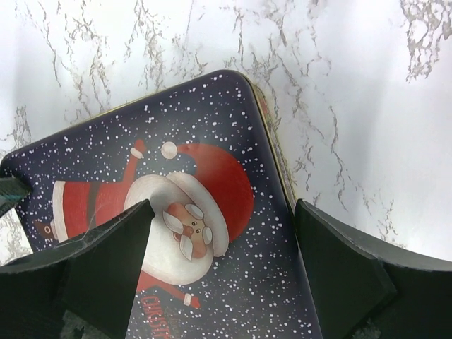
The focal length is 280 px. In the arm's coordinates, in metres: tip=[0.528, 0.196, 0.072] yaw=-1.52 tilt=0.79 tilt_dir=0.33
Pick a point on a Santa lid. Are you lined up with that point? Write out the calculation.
Santa lid: at (219, 187)
Going straight down, the gripper lands at: (221, 208)
Offset right in the picture ≈ 0.001 m
Offset up in the picture ≈ 0.013 m
Picture right, in the arm's axes = (cos(yaw), sin(yaw)) = (cos(-1.52), sin(-1.52)) = (0.051, -0.999)
Picture up, in the arm's axes = (-sin(yaw), cos(yaw)) = (0.999, 0.051)
Move = offset right · picture right + offset up · picture up = 0.001 · (0.051, -0.999) + 0.013 · (0.999, 0.051) = (0.013, 0.000) m
New position = tip + move = (0.528, 0.196) + (0.013, 0.000) = (0.541, 0.196) m
Distance to move = √(0.013² + 0.000²) = 0.013 m
Lined up (within 0.02 m)? 0.013 < 0.02, so yes
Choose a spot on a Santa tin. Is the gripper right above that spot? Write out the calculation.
Santa tin: at (187, 148)
Going straight down, the gripper lands at: (221, 208)
Offset right in the picture ≈ -0.015 m
Offset up in the picture ≈ 0.032 m
Picture right, in the arm's axes = (cos(yaw), sin(yaw)) = (cos(-1.52), sin(-1.52)) = (0.051, -0.999)
Picture up, in the arm's axes = (-sin(yaw), cos(yaw)) = (0.999, 0.051)
Move = offset right · picture right + offset up · picture up = -0.015 · (0.051, -0.999) + 0.032 · (0.999, 0.051) = (0.031, 0.017) m
New position = tip + move = (0.528, 0.196) + (0.031, 0.017) = (0.559, 0.213) m
Distance to move = √(0.031² + 0.017²) = 0.035 m
Lined up (within 0.02 m)? 0.035 ≥ 0.02, so no
